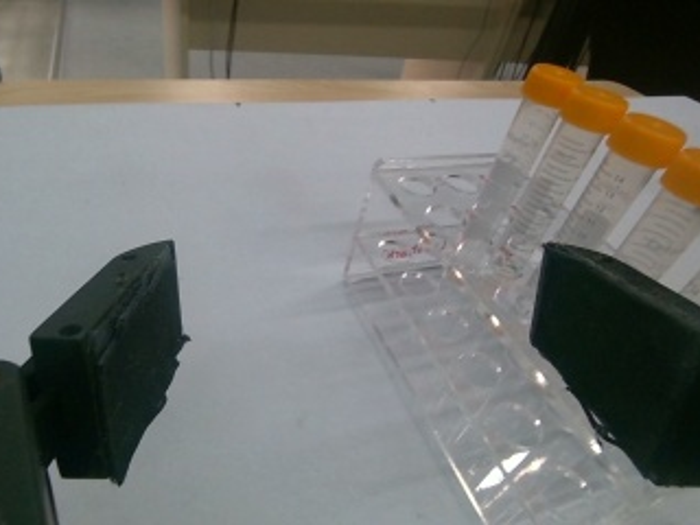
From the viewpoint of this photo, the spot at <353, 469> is 18.1 centimeters away.
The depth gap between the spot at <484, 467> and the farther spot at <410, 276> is 7.7 centimeters.
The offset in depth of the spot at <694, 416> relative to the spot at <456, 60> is -171.2 centimeters.
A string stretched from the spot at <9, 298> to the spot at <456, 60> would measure 183.7 centimeters.
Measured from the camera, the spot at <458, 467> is 19.1 centimeters away.
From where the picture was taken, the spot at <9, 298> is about 20.3 centimeters away.
